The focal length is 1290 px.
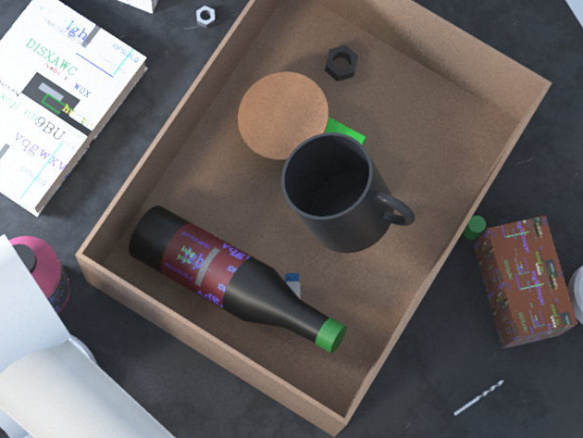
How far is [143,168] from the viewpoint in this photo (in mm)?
1257

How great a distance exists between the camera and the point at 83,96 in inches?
53.16

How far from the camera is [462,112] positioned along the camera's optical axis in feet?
4.600

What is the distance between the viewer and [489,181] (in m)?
1.261

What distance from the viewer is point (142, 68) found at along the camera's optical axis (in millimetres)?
1380

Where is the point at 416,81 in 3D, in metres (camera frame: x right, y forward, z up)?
(0.137, 1.408, 0.150)

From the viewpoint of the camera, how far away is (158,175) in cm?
134.2

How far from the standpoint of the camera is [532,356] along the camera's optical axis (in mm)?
1341

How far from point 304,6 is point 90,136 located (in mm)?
279

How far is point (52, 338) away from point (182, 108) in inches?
17.25

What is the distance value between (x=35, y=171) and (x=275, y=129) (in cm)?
25.1

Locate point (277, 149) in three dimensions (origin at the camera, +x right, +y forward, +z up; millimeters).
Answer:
(-15, 1327, 71)

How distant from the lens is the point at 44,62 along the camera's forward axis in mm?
1357

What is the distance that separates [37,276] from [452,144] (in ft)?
1.542
